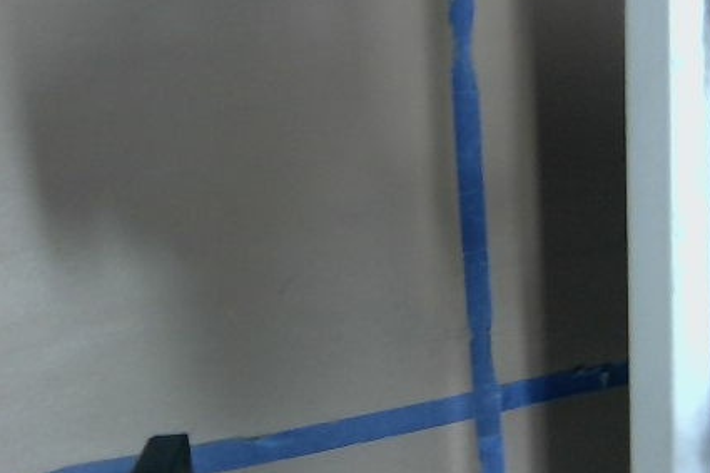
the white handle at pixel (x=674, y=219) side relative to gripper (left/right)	right
